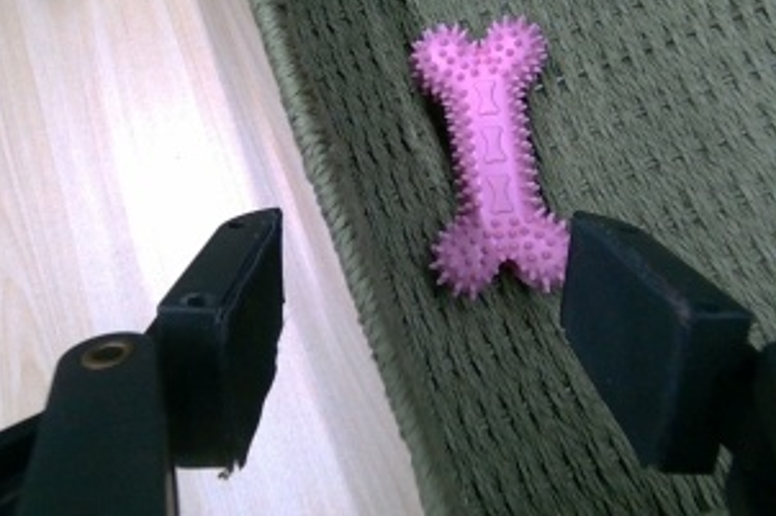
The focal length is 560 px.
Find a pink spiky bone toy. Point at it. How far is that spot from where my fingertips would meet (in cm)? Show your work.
Where the fingertips would meet: pixel (413, 240), depth ≈ 11.2 cm
Pink spiky bone toy: pixel (494, 157), depth ≈ 22.3 cm
Ahead = object depth - fingertip depth = 22.3 - 11.2 = 11.1 cm
Right of the fingertips ≈ 4.1 cm
Down from the fingertips ≈ -2.6 cm
Straight-line distance = √(ahead² + right² + down²) = √(11.1² + 4.1² + (-2.6)²) = 12.1 cm
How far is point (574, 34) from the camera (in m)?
0.261
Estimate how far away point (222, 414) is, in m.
0.072
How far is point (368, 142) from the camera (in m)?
0.261
